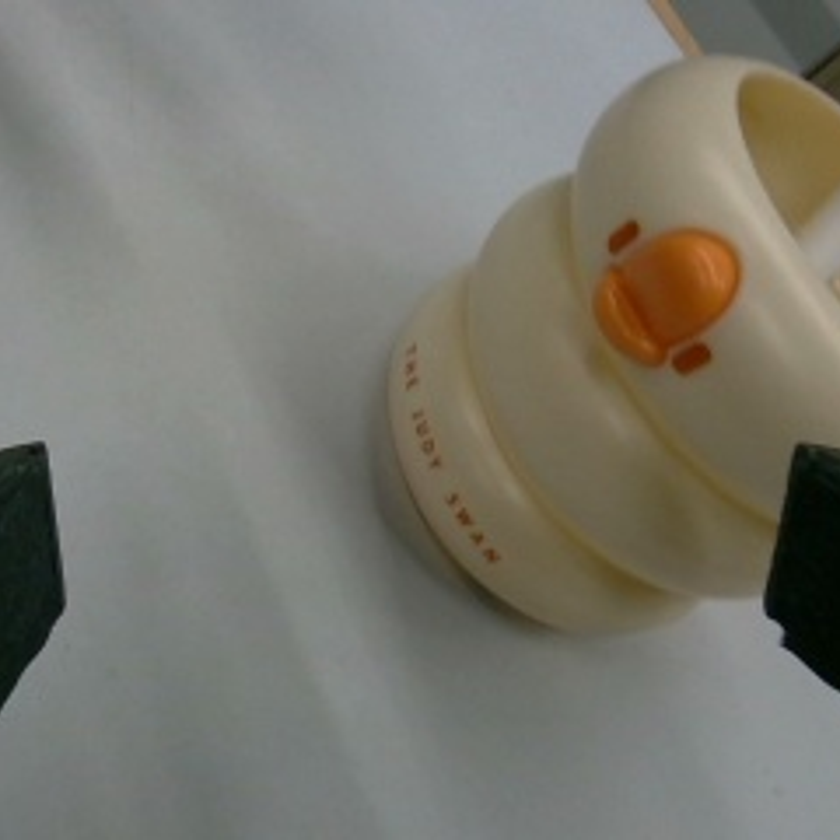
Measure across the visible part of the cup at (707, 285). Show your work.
Actual span ~ 10.1 cm
Edge pixels: (698, 57), (721, 596)
Apparent span = sqrt((721 - 698)**2 + (596 - 57)**2) = 539 px
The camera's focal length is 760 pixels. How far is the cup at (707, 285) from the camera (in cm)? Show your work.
Depth = focal length * actual span / apparent span = 760 * 10.1 / 539 = 14.2 cm
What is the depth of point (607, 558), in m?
0.153
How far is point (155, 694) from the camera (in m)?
0.137
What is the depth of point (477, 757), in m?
0.163
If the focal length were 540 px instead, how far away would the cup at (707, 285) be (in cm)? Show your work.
Depth = focal length * actual span / apparent span = 540 * 10.1 / 539 = 10.1 cm
